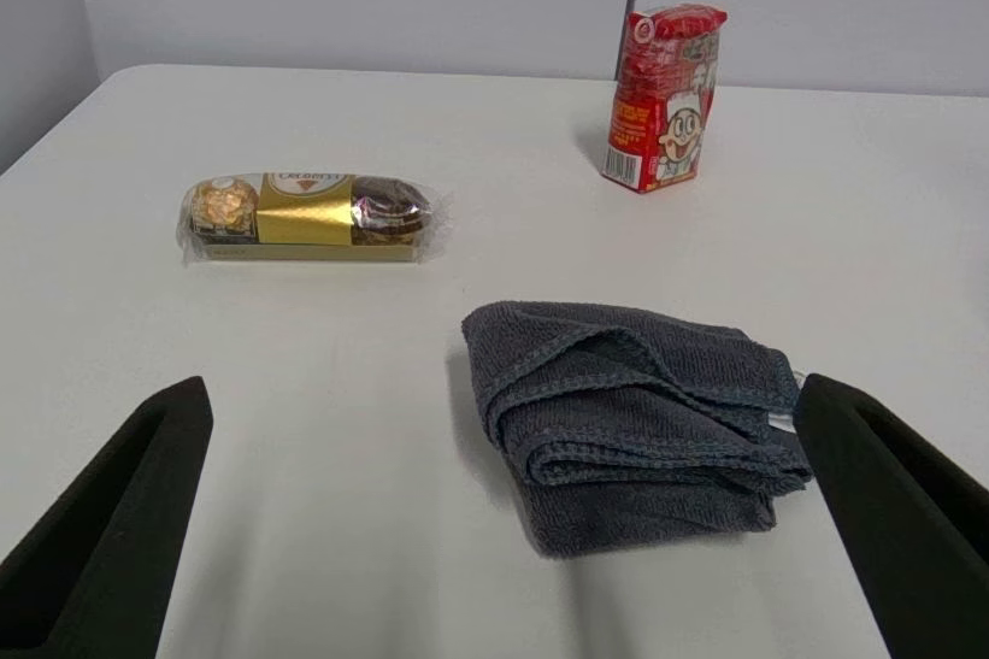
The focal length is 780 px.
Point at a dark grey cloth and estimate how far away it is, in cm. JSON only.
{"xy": [628, 396], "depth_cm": 23.5}
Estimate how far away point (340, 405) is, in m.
0.292
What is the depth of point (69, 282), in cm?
35.3
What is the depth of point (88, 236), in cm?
38.6
